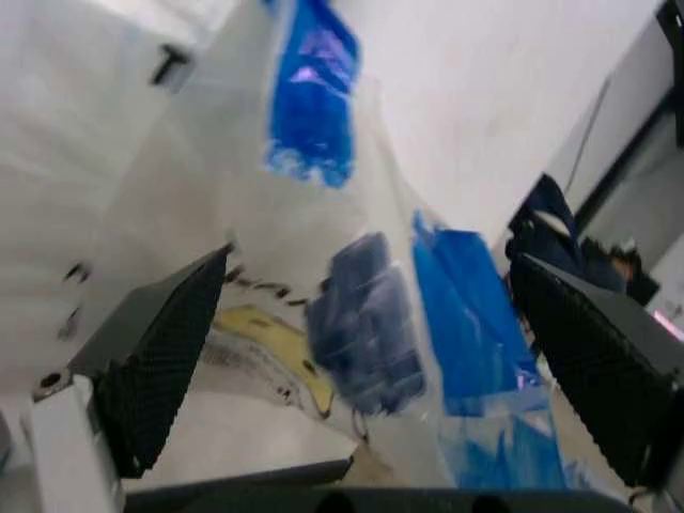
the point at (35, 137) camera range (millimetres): 220
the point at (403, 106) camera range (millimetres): 389
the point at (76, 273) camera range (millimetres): 274
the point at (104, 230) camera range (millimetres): 267
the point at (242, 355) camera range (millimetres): 421
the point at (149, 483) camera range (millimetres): 483
